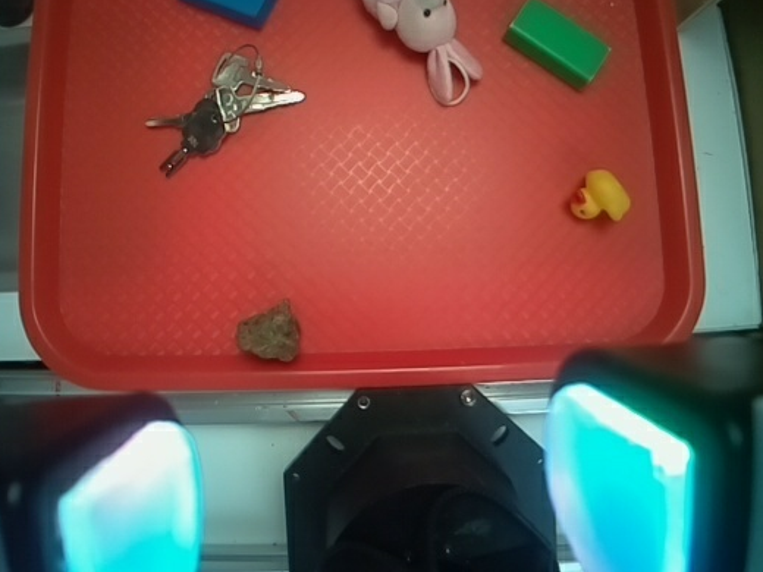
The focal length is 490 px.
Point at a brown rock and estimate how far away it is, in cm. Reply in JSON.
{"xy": [269, 332], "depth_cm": 28.5}
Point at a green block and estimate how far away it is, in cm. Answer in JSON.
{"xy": [559, 41], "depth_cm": 30.0}
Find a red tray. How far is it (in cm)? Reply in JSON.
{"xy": [355, 332], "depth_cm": 29.6}
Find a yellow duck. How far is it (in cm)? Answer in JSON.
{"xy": [599, 198], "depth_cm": 29.2}
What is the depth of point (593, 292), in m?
0.300
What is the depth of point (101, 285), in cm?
29.8
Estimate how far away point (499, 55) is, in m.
0.311
